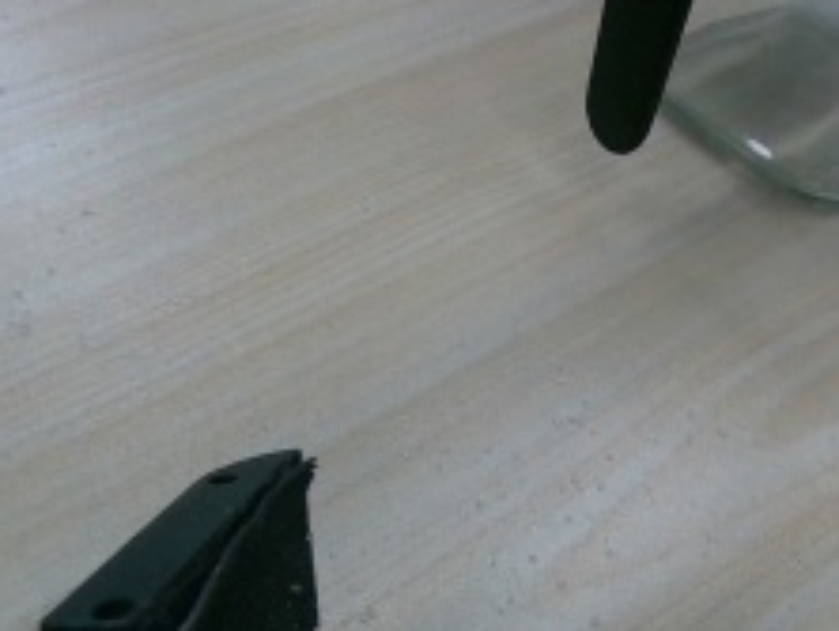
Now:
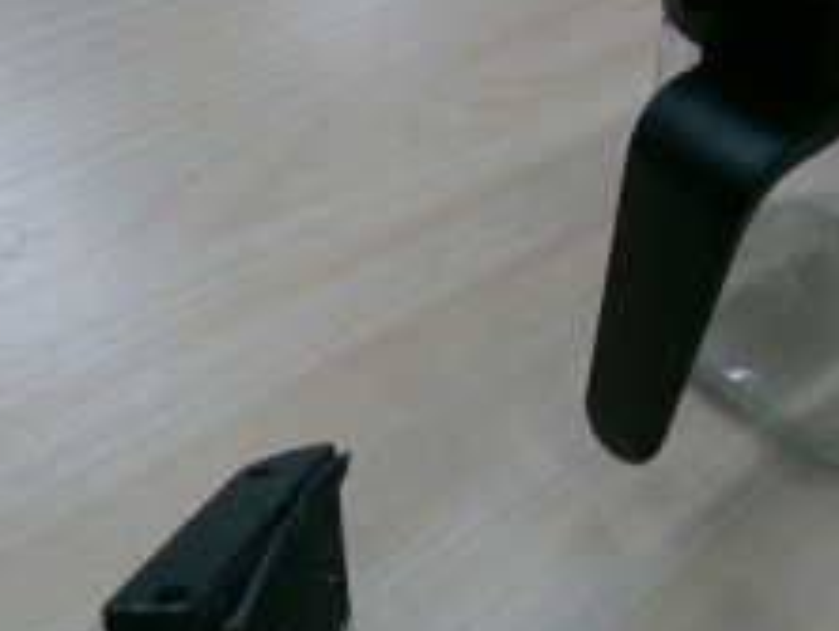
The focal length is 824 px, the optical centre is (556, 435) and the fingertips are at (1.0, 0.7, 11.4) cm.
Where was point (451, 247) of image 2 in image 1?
[473, 11]
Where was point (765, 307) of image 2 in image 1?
[748, 79]
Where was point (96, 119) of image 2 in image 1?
out of view
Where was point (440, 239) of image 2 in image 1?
[463, 4]
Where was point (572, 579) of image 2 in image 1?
[562, 261]
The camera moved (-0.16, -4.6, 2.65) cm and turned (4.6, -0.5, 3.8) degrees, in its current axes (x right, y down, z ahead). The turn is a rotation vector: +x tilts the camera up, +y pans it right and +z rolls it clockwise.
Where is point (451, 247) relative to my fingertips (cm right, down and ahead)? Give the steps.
In image 1: (473, 11)
Lens distortion: small
Corrected for the turn = (473, 11) rotated by (-4.6, 0.5, -3.8) degrees = (458, 98)
Disparity in y = 98 - 247 = -149 px
Pixels from centre = 98 - 435 = -337 px
Depth = (focal length * move down - pixels from centre * move ahead) / disparity = (824 * (-4.6) - (-337) * 2.65) / (-149) = (-3790.4 - (-893.05)) / (-149) = -2897.35 / (-149) = 19.4 cm
Right of the camera = (x - centre x) * depth / focal length = (451 - 556) * 19.4 / 824 = -2.5 cm
Down from the camera = (y - centre y) * depth / focal length = (247 - 435) * 19.4 / 824 = -4.4 cm
Offset = (right, down, depth) - fingertips = (-2.5, -4.4, 19.4) - (1.0, 0.7, 11.4) = (-3.5, -5.1, 8.0) cm
Between the fingers? no
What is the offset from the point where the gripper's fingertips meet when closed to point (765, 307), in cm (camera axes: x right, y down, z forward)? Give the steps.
In image 1: (748, 79)
Lens distortion: small
Corrected for the turn = (748, 79) rotated by (-4.6, 0.5, -3.8) degrees = (728, 143)
Disparity in y = 143 - 307 = -164 px
Pixels from centre = 143 - 435 = -292 px
Depth = (focal length * move down - pixels from centre * move ahead) / disparity = (824 * (-4.6) - (-292) * 2.65) / (-164) = (-3790.4 - (-773.8)) / (-164) = -3016.6 / (-164) = 18.4 cm
Right of the camera = (x - centre x) * depth / focal length = (765 - 556) * 18.4 / 824 = 4.7 cm
Down from the camera = (y - centre y) * depth / focal length = (307 - 435) * 18.4 / 824 = -2.9 cm
Offset = (right, down, depth) - fingertips = (4.7, -2.9, 18.4) - (1.0, 0.7, 11.4) = (3.7, -3.6, 7.0) cm
Between the fingers? no
